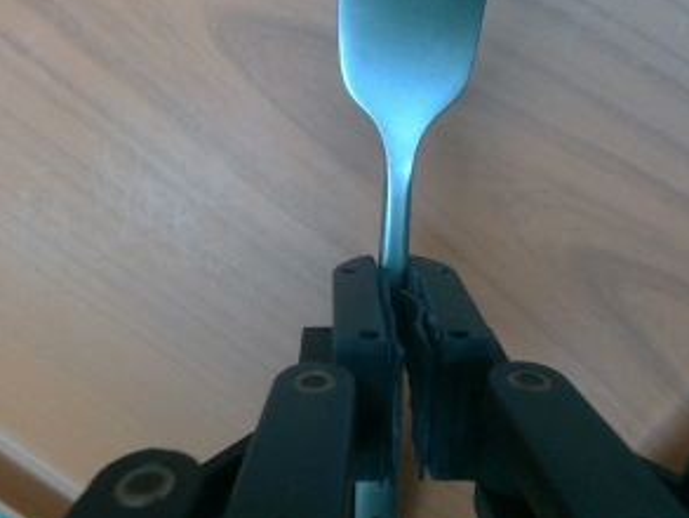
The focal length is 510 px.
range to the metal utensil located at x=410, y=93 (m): 0.083
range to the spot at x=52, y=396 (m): 0.150
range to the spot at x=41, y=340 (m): 0.147
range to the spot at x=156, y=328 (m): 0.140
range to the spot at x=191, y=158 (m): 0.129
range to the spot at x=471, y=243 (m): 0.121
